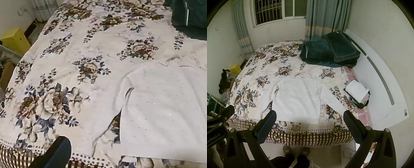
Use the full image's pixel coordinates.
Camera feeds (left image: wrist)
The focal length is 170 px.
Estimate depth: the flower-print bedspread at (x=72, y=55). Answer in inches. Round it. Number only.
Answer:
46
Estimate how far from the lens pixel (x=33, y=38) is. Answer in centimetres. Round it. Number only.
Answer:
240
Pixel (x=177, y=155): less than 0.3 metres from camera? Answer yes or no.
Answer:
No
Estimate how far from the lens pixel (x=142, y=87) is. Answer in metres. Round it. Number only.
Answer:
0.87
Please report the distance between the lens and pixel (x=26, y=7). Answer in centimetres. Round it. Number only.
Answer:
228
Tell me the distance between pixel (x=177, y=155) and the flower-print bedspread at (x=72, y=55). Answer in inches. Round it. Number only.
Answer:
35
